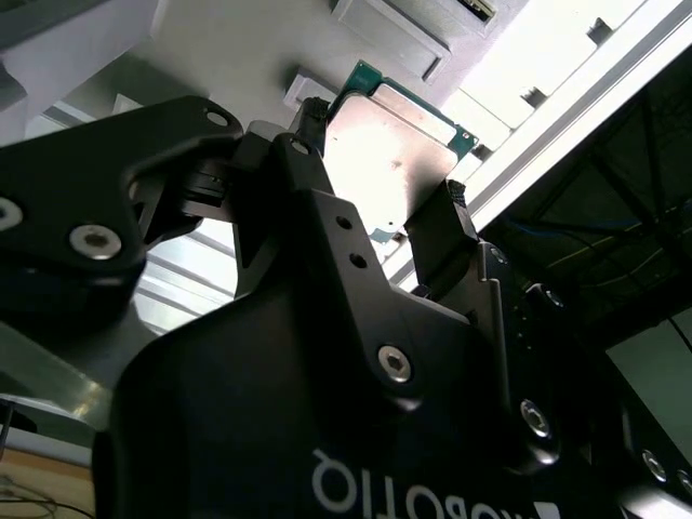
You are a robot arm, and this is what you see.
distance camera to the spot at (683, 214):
1.23 meters.
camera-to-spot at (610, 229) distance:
1.28 meters.
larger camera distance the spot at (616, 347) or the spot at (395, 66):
The spot at (616, 347).
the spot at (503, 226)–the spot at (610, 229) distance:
0.33 meters.
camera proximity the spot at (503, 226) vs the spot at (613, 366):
The spot at (613, 366).
